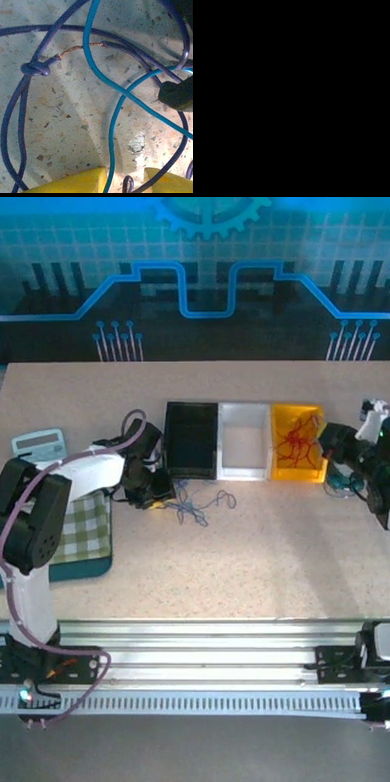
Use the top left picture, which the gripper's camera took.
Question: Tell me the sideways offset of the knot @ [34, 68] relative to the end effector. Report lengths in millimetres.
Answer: Left 27 millimetres.

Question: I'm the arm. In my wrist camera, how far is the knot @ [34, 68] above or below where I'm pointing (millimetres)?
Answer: Up 53 millimetres.

